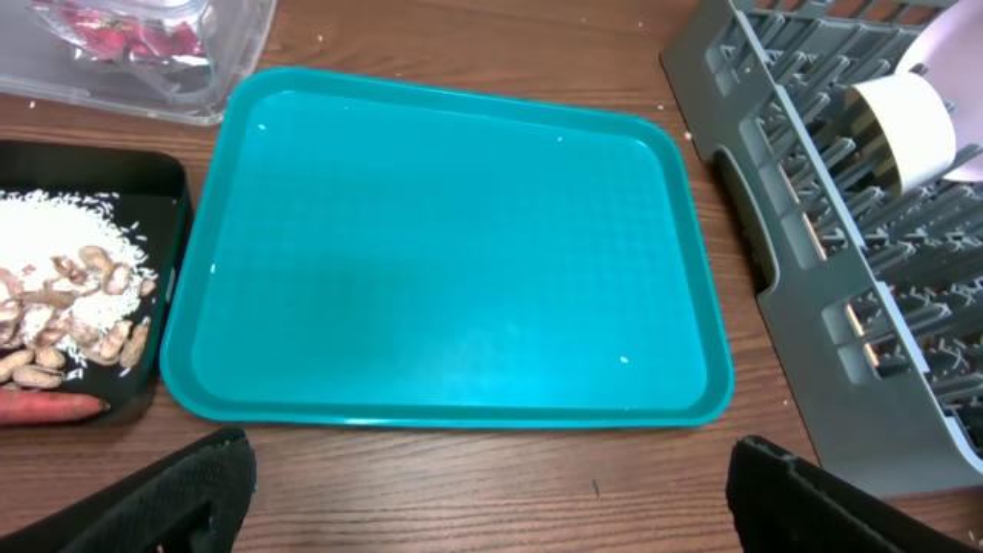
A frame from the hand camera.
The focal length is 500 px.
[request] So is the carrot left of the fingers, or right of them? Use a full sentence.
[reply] To line up with the carrot, the gripper must shift left.
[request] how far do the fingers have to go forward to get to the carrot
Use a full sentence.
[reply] The gripper's remaining advance to be level with the carrot is 14.2 cm.
